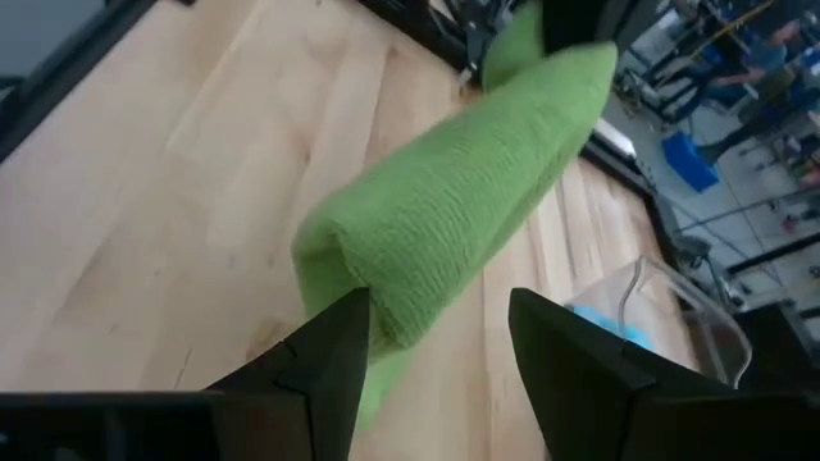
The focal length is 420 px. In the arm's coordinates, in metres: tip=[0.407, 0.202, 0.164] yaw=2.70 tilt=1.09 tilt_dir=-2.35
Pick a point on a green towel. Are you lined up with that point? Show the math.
Green towel: pixel (402, 236)
Spot straight below the gripper: (446, 304)
Gap right in the picture ≈ -0.019 m
Gap up in the picture ≈ 0.009 m
Picture right, in the arm's axes = (cos(yaw), sin(yaw)) = (cos(2.70), sin(2.70)) = (-0.904, 0.427)
Picture up, in the arm's axes = (-sin(yaw), cos(yaw)) = (-0.427, -0.904)
Move = gap right × picture right + gap up × picture up = -0.019 × (-0.904, 0.427) + 0.009 × (-0.427, -0.904) = (0.013, -0.016) m
New position = tip + move = (0.407, 0.202) + (0.013, -0.016) = (0.420, 0.186) m
Distance to move = √(0.013² + (-0.016)²) = 0.021 m
Lined up (within 0.02 m)? 0.021 ≥ 0.02, so no
